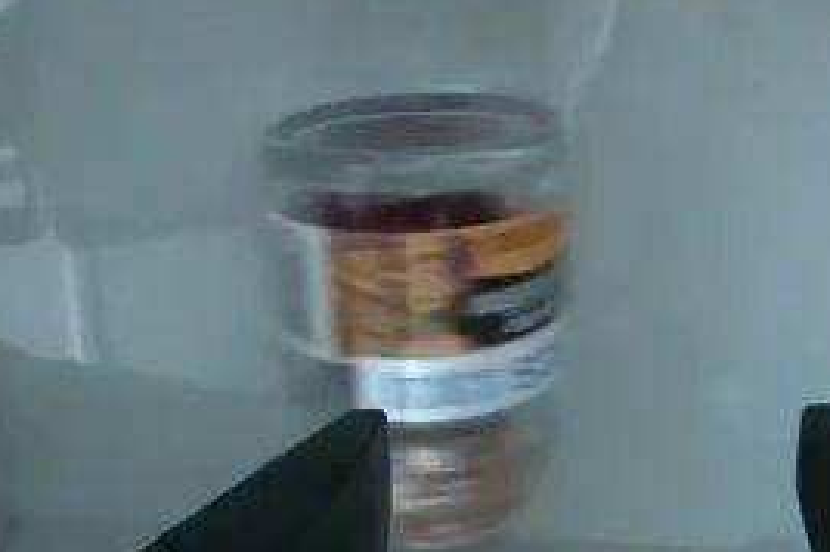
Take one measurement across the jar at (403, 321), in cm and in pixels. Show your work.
Real size ~ 4.5 cm
Opposite edges: (282, 325), (558, 316)
Size in pixels = sqrt((558 - 282)**2 + (325 - 316)**2) = 276 px
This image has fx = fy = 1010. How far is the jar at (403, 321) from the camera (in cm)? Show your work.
Depth = focal length * real size / size in pixels = 1010 * 4.5 / 276 = 16.5 cm
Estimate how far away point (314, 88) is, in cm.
15.5
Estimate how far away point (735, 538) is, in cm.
20.5
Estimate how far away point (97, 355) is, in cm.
16.0
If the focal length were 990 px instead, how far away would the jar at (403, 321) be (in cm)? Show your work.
Depth = focal length * real size / size in pixels = 990 * 4.5 / 276 = 16.1 cm
